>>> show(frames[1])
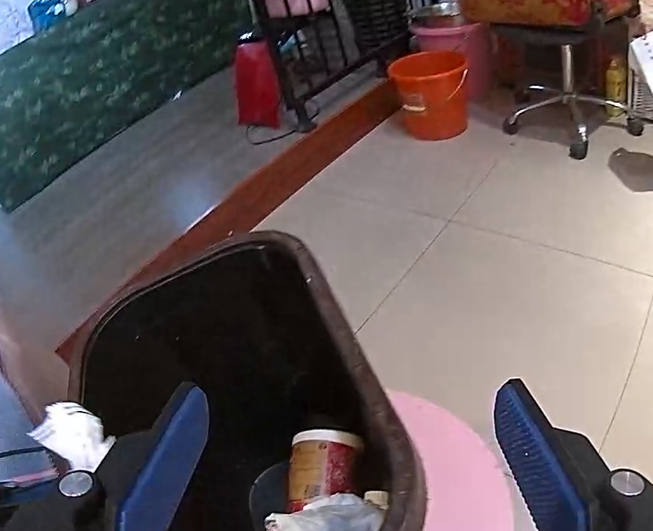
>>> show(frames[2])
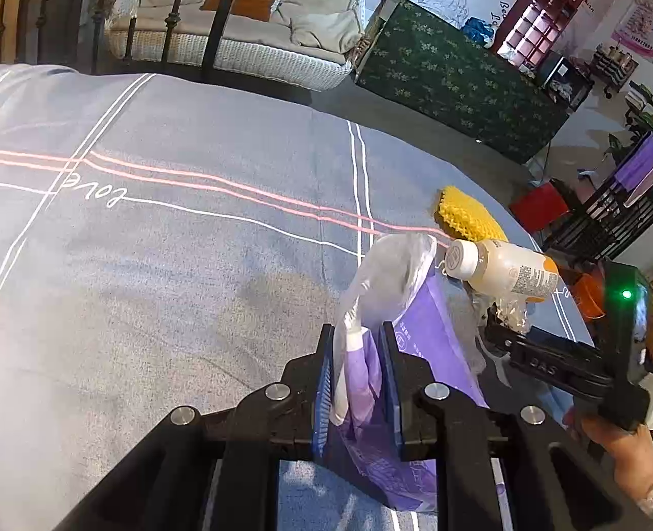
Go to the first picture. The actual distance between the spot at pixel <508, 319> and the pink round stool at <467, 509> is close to 610 mm.
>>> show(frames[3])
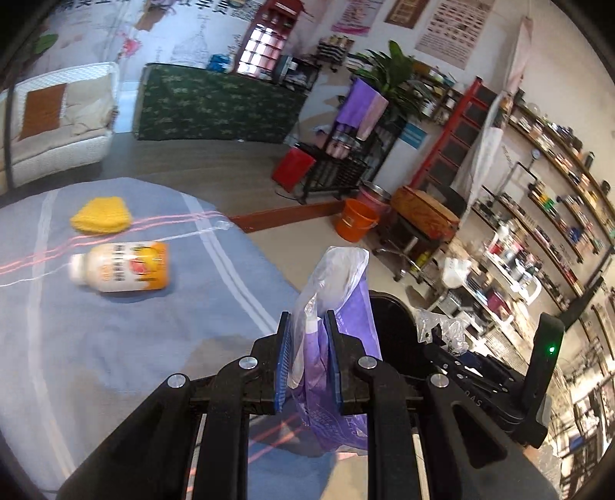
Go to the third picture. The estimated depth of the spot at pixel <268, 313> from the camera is 292 mm.
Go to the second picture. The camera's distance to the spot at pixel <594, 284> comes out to 1430 mm.
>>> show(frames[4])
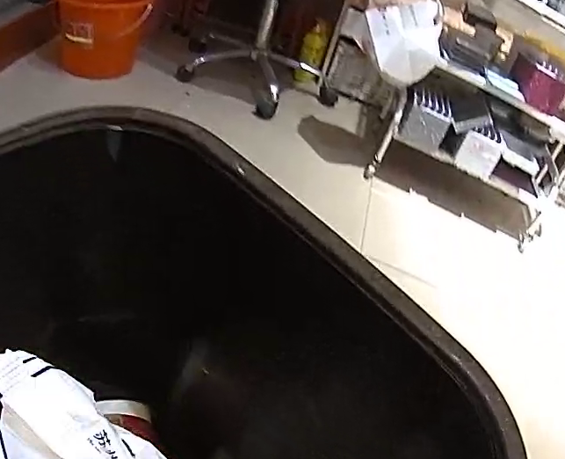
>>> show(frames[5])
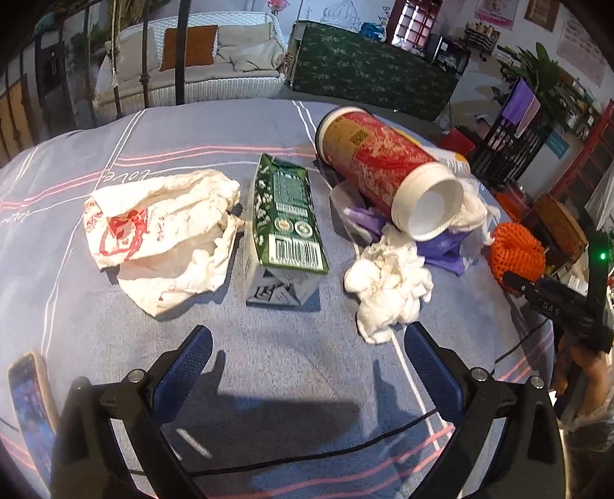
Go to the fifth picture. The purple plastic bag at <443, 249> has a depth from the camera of 204 mm.
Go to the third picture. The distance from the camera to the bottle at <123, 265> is 222 mm.
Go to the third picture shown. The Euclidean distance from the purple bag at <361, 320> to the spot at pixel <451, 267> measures 1495 mm.
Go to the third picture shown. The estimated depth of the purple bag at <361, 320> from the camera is 133 mm.
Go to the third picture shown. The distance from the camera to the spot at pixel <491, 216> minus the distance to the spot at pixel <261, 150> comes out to -676 mm.
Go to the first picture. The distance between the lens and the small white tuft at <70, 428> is 212 mm.
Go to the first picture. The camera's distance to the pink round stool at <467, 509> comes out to 435 mm.
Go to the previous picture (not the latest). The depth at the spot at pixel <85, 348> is 377 mm.
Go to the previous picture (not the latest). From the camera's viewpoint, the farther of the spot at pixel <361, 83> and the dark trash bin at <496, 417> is the spot at pixel <361, 83>.
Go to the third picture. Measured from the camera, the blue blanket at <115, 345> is 173 mm away.
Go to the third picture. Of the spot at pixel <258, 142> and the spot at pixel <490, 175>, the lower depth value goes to the spot at pixel <490, 175>.
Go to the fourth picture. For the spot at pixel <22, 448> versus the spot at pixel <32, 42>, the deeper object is the spot at pixel <32, 42>.
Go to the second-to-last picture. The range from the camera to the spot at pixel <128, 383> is 406 mm.
